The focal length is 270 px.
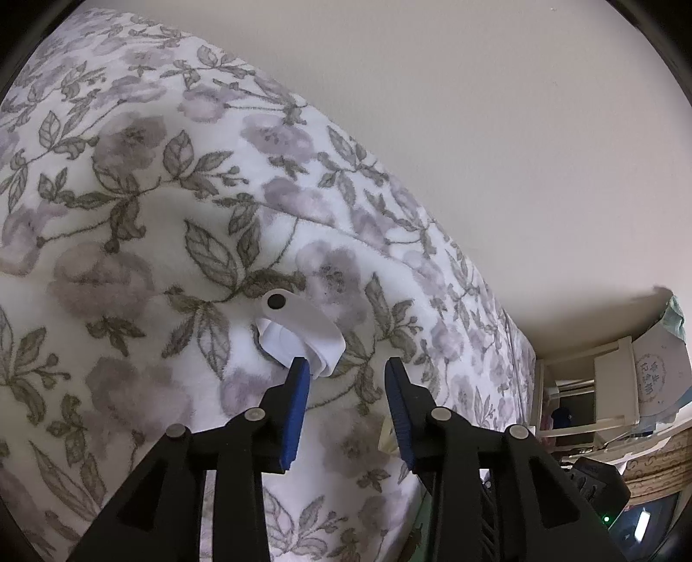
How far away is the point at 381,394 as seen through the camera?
0.682 ft

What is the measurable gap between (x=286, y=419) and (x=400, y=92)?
318 mm

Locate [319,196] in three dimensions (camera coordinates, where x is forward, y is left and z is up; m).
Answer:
(0.224, 0.022, 0.089)

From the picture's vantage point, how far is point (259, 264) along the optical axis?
6.81 inches

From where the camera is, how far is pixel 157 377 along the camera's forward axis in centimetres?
11.7

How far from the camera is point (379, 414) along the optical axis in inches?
7.96

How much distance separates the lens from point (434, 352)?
0.866ft

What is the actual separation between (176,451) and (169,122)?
0.231 m

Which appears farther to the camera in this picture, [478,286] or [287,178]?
[478,286]

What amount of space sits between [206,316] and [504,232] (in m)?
0.379

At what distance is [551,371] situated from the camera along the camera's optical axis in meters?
0.581

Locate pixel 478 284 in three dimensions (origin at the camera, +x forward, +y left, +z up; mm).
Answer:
(372, -205, 20)

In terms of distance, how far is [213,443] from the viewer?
6.4 centimetres

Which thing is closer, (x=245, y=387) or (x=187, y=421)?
(x=187, y=421)

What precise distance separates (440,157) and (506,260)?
0.657 ft

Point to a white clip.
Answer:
[299,333]

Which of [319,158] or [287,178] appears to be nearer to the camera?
[287,178]

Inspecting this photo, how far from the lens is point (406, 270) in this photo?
0.262 meters
